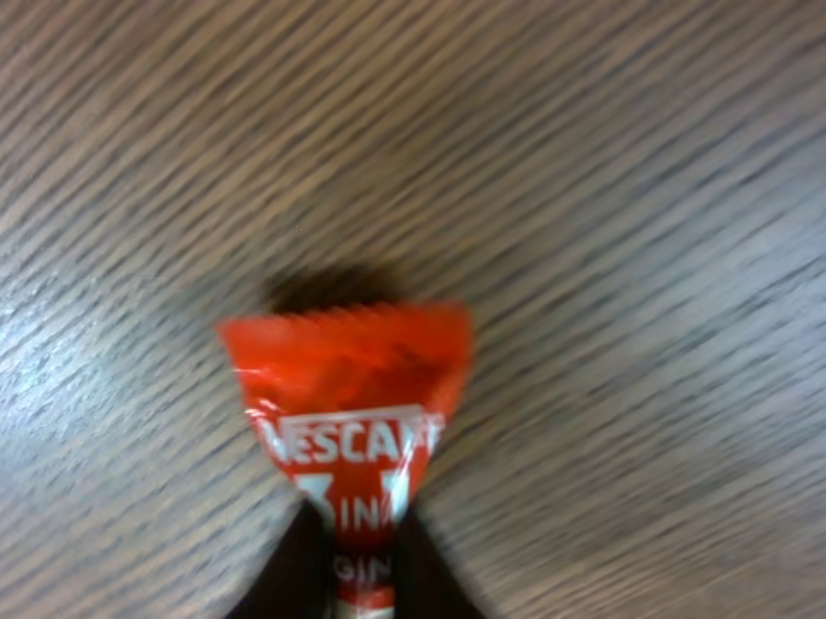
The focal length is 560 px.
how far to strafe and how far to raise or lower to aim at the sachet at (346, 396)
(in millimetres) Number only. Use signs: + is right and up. (-1, 28)
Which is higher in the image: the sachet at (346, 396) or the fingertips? the sachet at (346, 396)
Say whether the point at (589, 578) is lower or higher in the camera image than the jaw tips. lower
